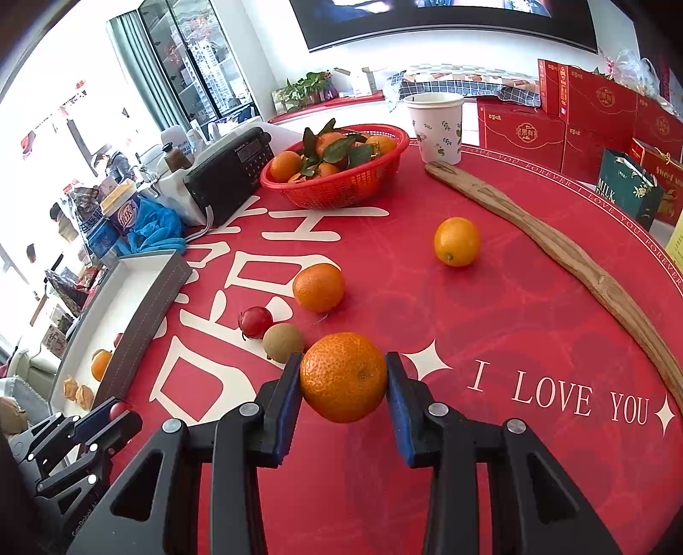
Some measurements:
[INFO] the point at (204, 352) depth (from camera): 0.191 m.
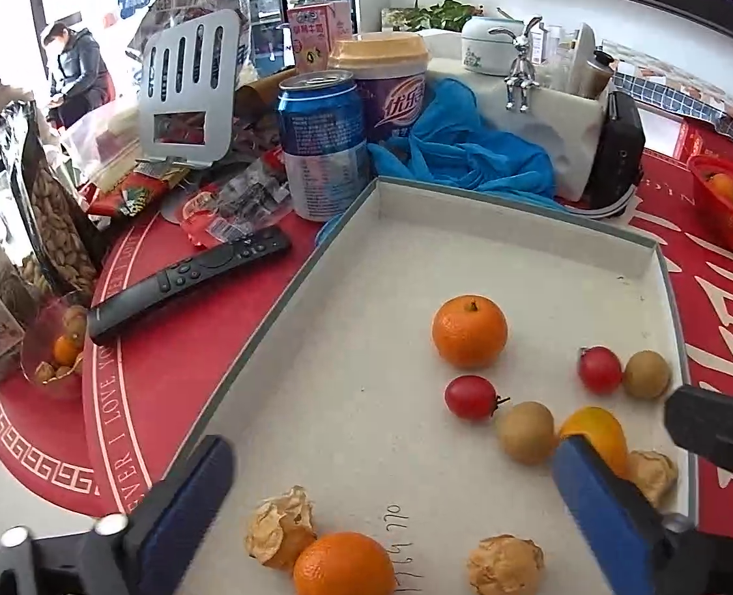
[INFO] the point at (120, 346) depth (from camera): 0.236 m.
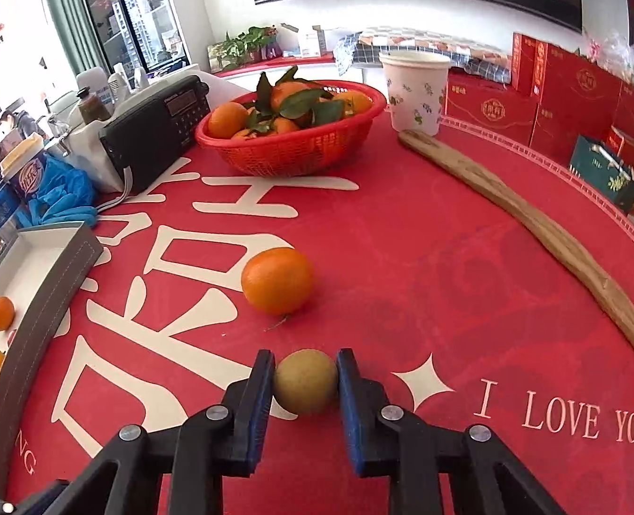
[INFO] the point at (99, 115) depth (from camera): 0.222 m.
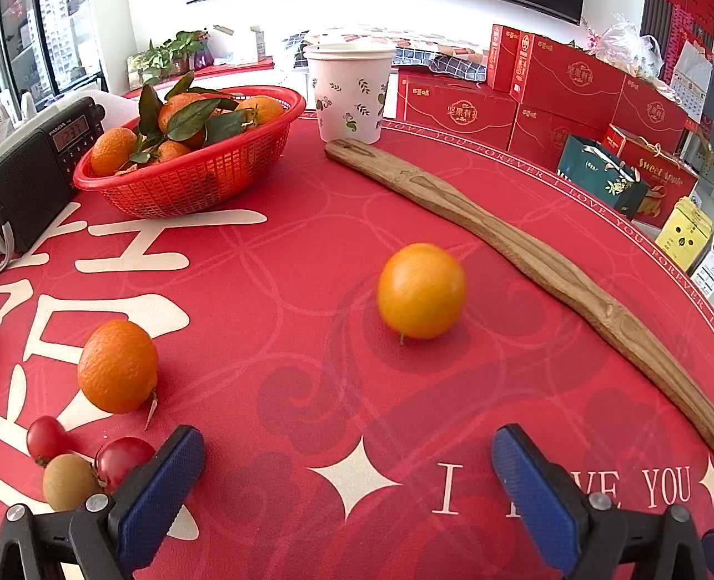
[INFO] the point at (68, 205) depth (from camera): 0.235 m.
